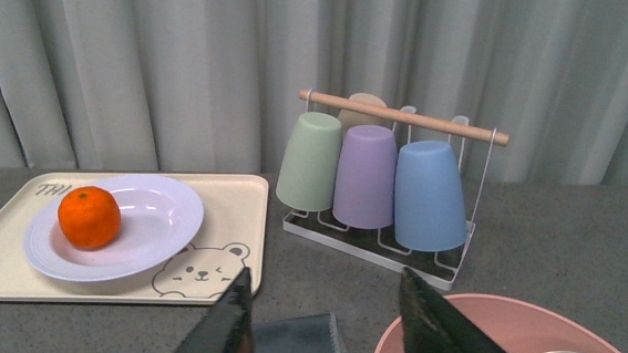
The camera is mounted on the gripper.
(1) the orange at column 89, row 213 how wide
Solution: 7.1cm
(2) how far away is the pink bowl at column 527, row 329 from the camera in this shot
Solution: 36.2cm
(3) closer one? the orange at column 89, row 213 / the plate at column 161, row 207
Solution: the orange
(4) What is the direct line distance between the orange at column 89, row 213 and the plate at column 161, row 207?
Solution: 12.3cm
